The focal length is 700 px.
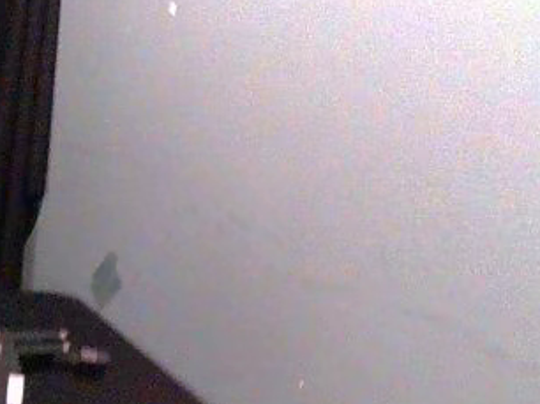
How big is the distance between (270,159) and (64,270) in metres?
0.42

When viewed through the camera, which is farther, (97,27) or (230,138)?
(97,27)

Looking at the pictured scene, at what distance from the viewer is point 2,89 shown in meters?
0.91

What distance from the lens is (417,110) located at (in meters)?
0.52

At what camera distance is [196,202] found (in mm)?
708

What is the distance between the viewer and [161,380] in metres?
0.70

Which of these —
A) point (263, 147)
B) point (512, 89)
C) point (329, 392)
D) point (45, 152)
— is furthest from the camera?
point (45, 152)

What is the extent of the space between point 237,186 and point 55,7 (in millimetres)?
446

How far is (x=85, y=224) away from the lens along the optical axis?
2.879 feet

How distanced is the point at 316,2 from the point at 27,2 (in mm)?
484

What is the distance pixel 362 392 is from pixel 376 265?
101 millimetres

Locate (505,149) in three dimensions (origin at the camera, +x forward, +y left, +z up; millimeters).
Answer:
(469, -148, 33)

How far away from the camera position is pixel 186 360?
71.5 centimetres

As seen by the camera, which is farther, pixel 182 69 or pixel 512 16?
pixel 182 69

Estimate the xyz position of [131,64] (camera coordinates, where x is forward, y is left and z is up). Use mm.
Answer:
(803, 161, 159)

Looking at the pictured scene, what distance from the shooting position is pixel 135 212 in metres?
0.79

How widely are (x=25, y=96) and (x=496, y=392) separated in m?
0.71

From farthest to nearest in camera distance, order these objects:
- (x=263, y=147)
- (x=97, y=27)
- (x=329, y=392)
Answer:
(x=97, y=27), (x=263, y=147), (x=329, y=392)

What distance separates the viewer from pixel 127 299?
2.620 ft

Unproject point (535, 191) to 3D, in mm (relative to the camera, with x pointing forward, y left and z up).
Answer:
(454, -161, 6)

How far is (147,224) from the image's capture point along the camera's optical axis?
773 millimetres

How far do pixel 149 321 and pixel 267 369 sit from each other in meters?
0.20

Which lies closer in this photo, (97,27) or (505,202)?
(505,202)
